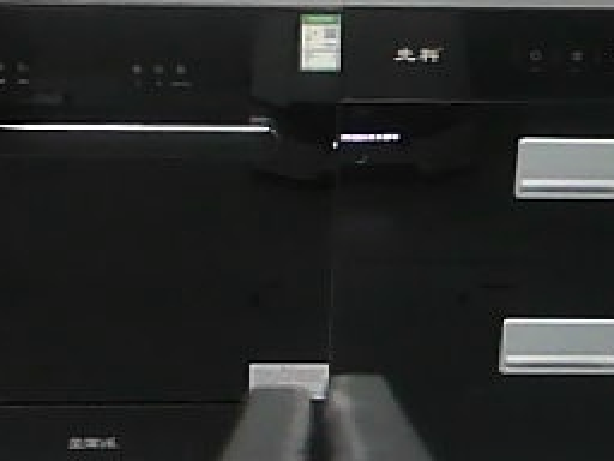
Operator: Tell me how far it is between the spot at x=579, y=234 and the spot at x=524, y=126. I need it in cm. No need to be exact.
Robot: 15 centimeters.
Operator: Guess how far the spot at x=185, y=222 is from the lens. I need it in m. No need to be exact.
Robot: 1.36 meters.
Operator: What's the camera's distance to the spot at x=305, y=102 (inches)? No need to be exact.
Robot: 51 inches.
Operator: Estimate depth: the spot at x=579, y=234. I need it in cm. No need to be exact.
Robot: 140 centimeters.
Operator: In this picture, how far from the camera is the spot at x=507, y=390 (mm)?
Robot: 1487 millimeters.
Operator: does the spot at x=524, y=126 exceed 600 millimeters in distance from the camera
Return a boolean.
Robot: True
